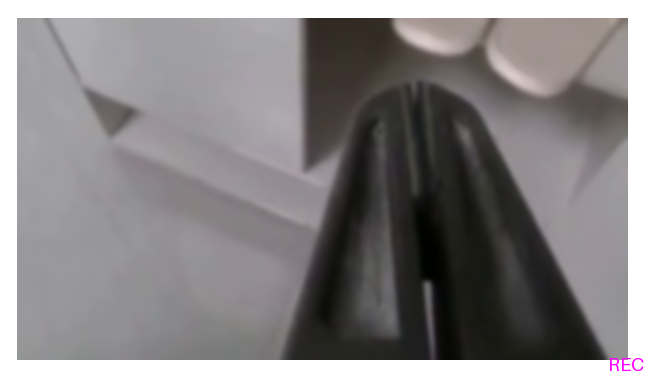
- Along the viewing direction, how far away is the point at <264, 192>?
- 0.946 meters
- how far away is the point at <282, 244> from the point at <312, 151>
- 0.154 meters
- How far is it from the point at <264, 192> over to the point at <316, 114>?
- 0.157 meters
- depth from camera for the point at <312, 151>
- 0.819 meters
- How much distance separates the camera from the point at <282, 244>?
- 0.921 meters
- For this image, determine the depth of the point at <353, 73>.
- 0.827 meters
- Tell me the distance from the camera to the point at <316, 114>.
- 0.833 meters
